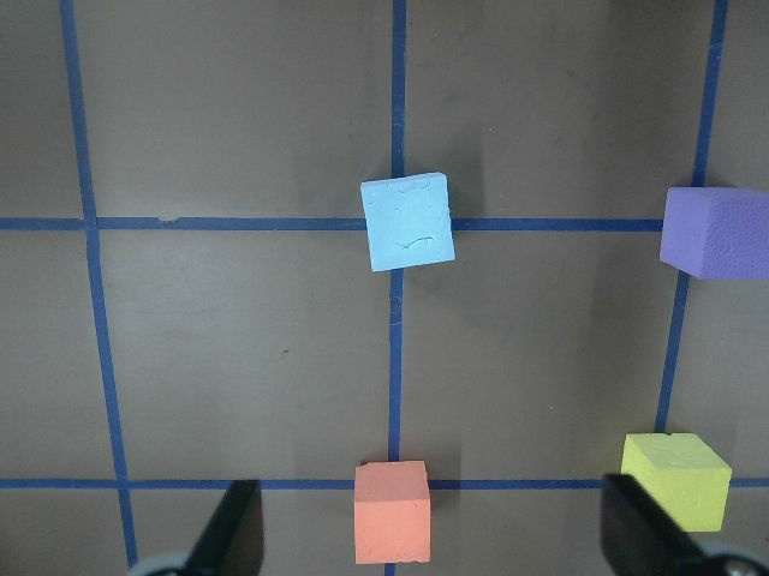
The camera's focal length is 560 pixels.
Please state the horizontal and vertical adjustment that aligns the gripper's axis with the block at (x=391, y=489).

left: 9 mm, then down: 143 mm

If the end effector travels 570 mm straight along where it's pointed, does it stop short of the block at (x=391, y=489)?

no

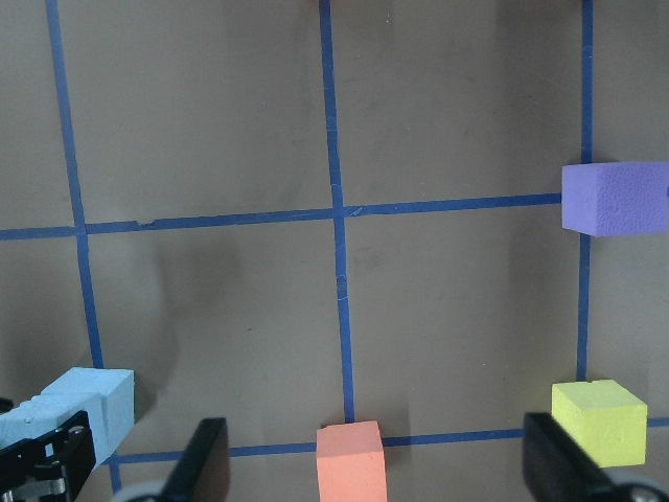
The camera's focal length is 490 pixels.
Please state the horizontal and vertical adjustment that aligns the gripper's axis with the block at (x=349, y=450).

left: 1 mm, then down: 158 mm

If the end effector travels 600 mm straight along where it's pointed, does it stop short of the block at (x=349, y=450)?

no

